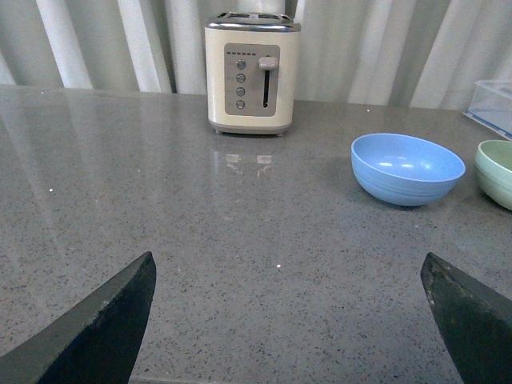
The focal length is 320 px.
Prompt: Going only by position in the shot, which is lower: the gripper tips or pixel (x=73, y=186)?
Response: The gripper tips

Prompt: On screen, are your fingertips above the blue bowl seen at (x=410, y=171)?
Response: No

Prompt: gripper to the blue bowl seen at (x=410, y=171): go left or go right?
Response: Right

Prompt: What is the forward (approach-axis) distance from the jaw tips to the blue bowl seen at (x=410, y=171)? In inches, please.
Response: About 13.4 inches

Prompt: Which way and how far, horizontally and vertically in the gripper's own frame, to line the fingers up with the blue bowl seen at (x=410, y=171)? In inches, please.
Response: Right by 8.5 inches, then down by 5.1 inches

